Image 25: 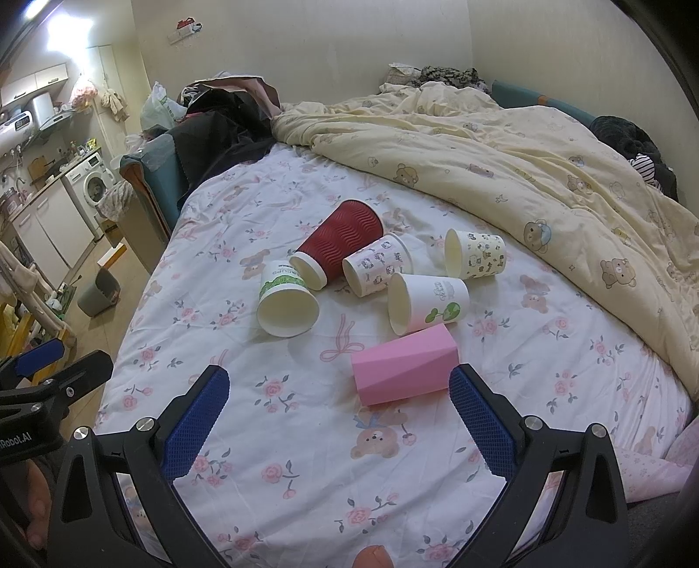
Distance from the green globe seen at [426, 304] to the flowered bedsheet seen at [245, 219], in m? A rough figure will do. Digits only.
0.40

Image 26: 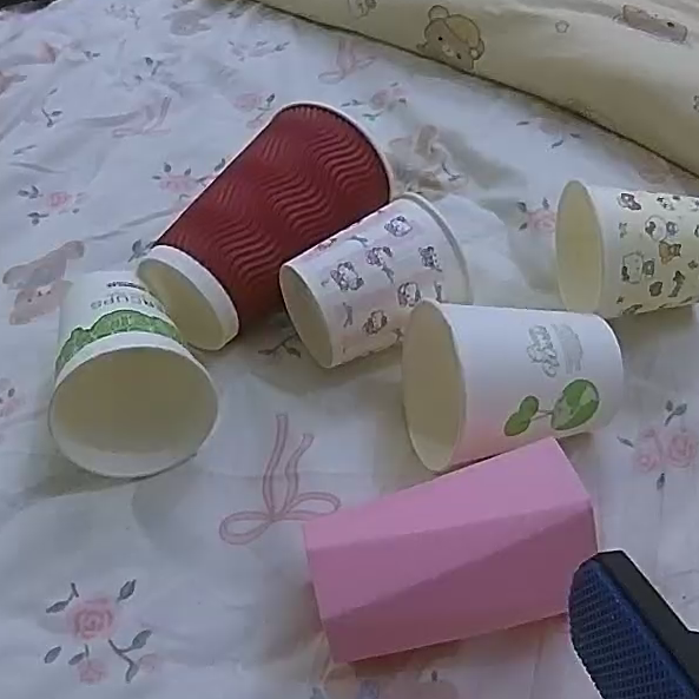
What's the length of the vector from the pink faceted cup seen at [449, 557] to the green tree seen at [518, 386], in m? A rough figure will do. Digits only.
0.08

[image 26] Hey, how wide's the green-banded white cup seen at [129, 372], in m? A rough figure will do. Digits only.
0.07

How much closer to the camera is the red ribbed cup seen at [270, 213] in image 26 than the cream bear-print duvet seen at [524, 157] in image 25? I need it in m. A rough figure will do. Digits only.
0.13

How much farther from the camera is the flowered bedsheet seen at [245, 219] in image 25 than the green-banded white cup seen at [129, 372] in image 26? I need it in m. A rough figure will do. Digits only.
0.21

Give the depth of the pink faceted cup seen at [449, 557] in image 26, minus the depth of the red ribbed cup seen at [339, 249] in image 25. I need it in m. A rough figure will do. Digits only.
-0.13

